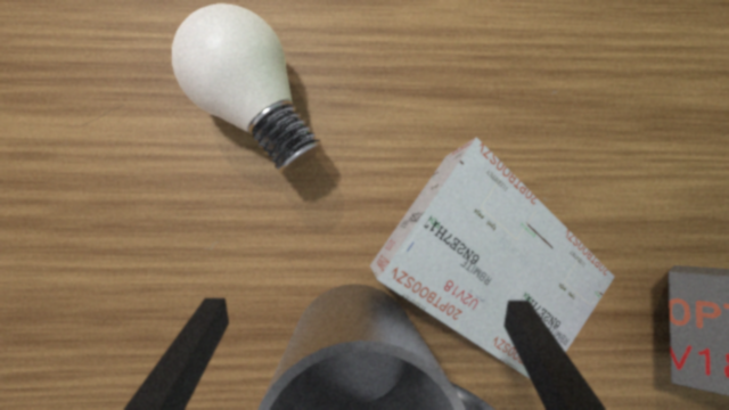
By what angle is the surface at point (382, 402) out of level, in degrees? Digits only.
89
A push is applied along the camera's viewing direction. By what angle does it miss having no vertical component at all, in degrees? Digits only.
86
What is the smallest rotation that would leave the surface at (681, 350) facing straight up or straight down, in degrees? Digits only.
44
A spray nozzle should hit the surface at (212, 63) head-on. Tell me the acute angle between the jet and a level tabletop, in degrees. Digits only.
69
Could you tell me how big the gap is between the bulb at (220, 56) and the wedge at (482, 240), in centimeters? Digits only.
5.6
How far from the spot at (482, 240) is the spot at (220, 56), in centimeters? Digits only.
14.0
